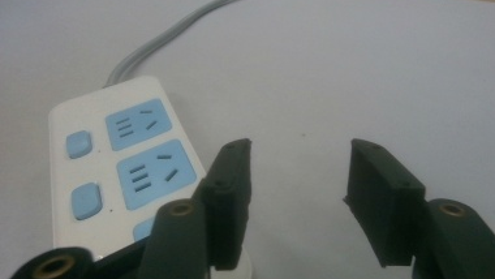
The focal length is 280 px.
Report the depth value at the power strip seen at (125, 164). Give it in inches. 5.7 in or so.
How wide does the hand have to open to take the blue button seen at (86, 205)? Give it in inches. Somewhere near 0.5 in.
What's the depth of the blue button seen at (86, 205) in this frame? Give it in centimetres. It's 12.8 cm away.
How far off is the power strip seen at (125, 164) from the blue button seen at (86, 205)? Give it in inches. Somewhere around 1.0 in.
